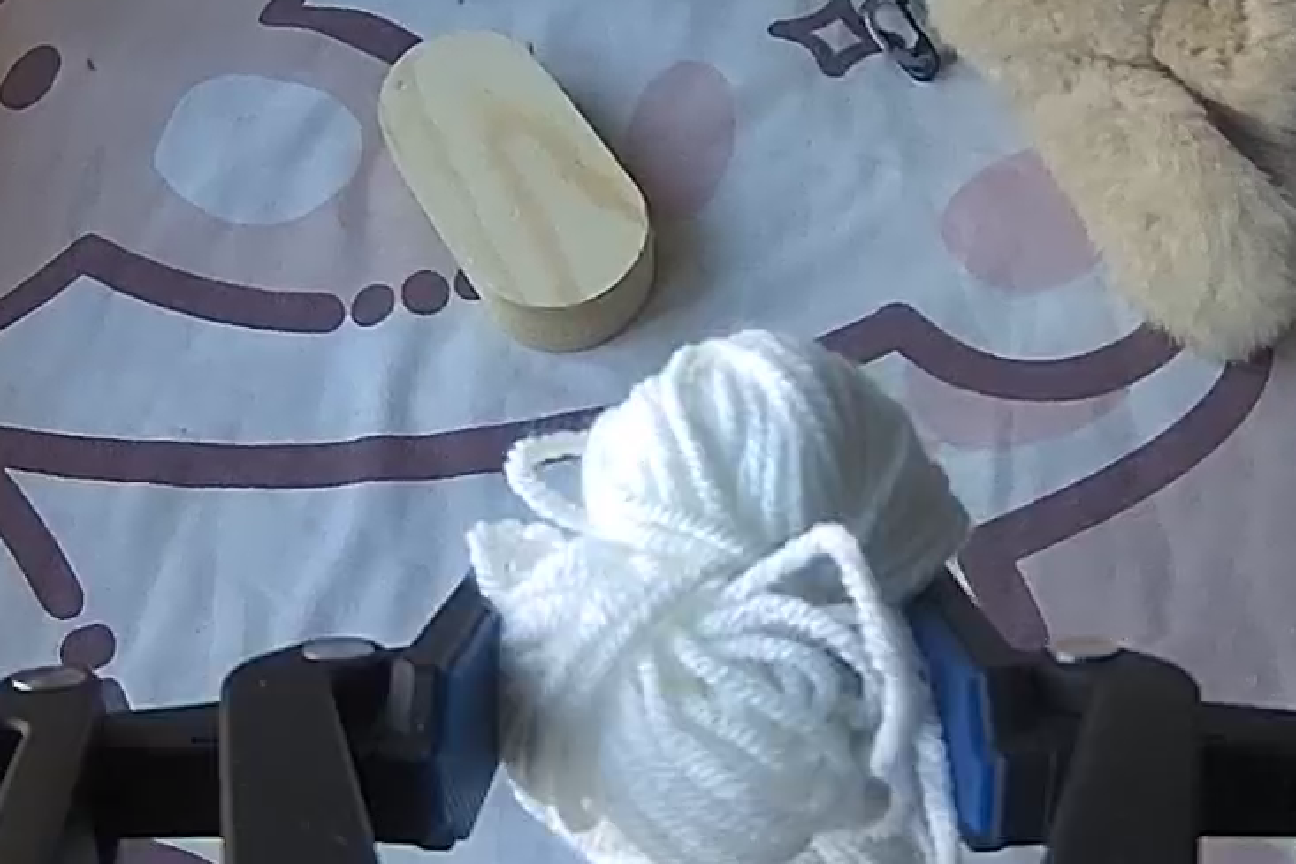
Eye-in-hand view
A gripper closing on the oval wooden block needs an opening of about 4.6 cm.
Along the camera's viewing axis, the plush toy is 29.3 cm out.
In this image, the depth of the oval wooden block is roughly 32.0 cm.
